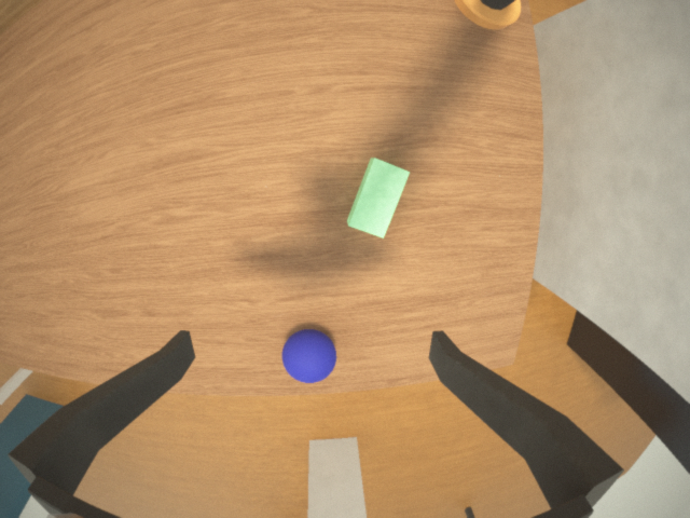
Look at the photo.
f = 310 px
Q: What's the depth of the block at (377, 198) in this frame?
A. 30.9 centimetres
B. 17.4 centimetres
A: A.
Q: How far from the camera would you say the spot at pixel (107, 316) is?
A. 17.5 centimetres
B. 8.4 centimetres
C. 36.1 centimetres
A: C.
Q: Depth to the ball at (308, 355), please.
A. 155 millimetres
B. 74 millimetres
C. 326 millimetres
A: C.
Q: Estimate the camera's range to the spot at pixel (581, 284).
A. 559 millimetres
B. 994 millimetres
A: A.
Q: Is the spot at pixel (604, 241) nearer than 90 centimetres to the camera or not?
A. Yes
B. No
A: A.
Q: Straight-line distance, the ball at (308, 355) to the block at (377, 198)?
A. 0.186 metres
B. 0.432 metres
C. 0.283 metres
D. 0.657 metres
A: A.
